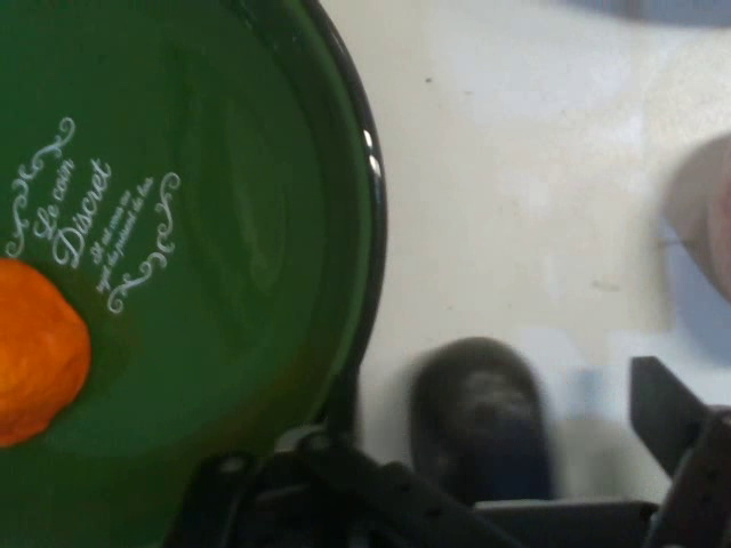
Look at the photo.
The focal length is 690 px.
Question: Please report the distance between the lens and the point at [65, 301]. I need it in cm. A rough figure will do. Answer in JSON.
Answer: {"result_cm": 25}

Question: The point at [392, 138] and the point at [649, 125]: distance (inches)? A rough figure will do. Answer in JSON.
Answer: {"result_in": 3}

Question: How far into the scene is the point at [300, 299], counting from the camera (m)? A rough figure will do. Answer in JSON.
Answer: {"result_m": 0.23}

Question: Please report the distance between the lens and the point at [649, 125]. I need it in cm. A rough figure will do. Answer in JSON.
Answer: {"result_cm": 22}

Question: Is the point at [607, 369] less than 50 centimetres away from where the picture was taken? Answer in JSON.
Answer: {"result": true}

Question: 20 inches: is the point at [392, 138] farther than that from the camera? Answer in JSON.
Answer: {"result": false}

